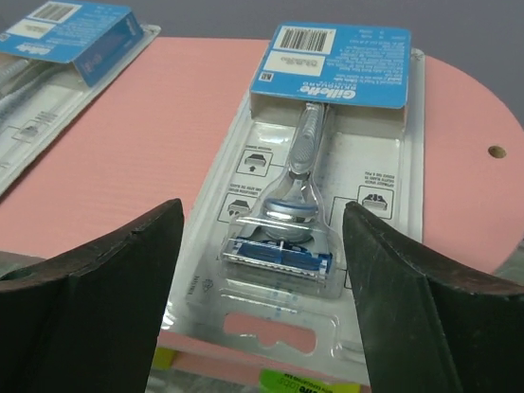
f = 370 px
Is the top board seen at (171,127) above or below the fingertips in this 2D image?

Above.

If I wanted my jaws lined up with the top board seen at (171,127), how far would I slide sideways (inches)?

Left by 2.1 inches.

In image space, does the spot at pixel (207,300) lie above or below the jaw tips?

Below.

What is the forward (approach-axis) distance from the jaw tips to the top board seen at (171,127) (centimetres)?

7.3 centimetres.

